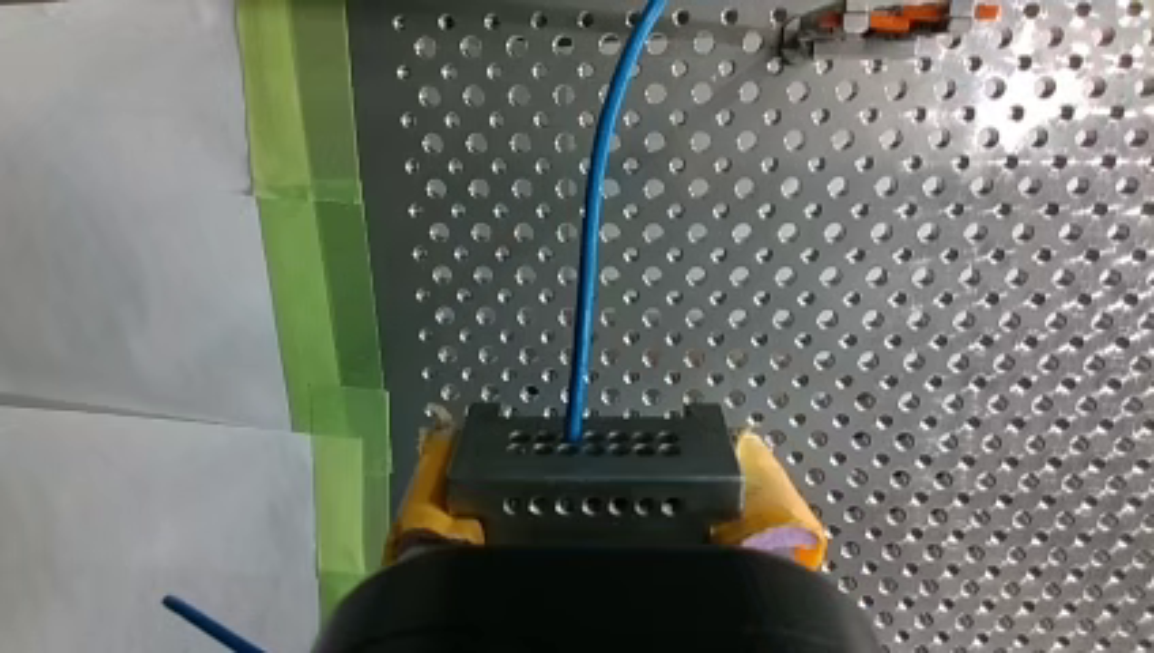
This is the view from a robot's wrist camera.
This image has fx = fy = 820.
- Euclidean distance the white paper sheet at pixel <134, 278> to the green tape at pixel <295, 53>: 140 mm
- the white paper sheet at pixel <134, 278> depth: 404 mm
